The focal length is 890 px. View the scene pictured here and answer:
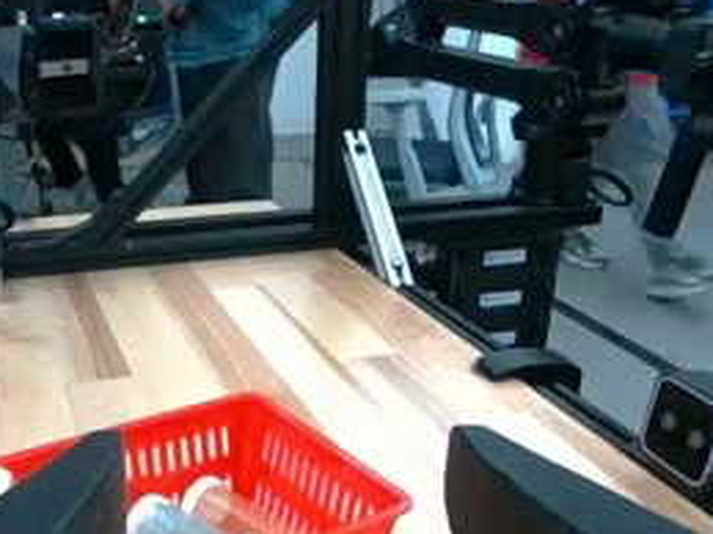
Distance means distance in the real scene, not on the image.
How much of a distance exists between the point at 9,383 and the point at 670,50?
58.5 cm

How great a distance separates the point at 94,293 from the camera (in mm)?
687

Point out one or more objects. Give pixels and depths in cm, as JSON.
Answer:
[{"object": "basket", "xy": [205, 532], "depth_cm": 35.2}]

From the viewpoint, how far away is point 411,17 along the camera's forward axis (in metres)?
0.981

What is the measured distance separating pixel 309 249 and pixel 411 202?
0.152 m

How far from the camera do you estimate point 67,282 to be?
704mm

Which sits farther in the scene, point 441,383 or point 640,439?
point 441,383

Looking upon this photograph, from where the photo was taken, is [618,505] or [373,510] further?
[373,510]

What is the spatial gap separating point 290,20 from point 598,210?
1.262 feet

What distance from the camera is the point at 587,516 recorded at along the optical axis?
0.082 meters

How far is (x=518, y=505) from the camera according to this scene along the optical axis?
87 millimetres

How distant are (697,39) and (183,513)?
0.595 metres

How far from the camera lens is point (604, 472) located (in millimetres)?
467

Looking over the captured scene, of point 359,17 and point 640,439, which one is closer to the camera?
point 640,439

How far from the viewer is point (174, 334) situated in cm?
61.7

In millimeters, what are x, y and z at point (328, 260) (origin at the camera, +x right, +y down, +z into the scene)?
(-27, -5, 791)

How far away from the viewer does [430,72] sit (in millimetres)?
986

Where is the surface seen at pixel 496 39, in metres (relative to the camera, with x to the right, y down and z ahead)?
(0.144, -0.240, 0.997)
